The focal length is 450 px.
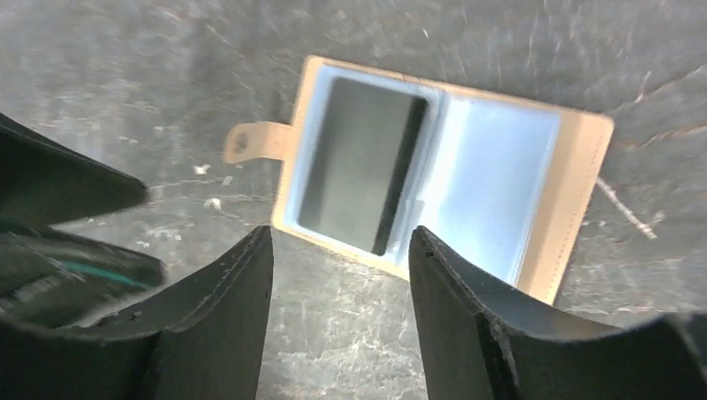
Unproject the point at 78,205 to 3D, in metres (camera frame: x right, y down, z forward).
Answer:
(-0.139, 0.003, 0.221)

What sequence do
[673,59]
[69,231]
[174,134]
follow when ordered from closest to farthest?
1. [673,59]
2. [174,134]
3. [69,231]

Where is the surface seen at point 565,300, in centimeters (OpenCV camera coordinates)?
(10.2, 4.8, 21.6)

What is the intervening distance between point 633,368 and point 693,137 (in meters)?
0.197

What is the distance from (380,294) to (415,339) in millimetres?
30

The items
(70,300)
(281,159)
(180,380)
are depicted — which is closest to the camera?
(180,380)

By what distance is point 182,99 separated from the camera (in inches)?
11.65

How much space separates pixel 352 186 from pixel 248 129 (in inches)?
3.13

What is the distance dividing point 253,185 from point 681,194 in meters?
0.222

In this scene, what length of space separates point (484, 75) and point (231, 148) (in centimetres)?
15.9

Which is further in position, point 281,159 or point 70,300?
point 281,159

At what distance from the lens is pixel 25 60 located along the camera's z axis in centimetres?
35.6

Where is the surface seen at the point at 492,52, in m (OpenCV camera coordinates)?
(0.069, -0.073, 0.219)

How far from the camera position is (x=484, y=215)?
8.79 inches

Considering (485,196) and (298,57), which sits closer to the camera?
(485,196)

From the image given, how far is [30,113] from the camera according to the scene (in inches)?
14.11

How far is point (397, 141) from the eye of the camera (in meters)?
0.236

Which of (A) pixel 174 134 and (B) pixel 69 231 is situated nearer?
(A) pixel 174 134

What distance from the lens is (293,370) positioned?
11.02 inches

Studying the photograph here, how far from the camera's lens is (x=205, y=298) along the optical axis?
0.282 ft

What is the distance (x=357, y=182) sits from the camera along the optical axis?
0.248 m

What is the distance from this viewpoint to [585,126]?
0.204 metres

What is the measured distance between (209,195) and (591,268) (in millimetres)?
225
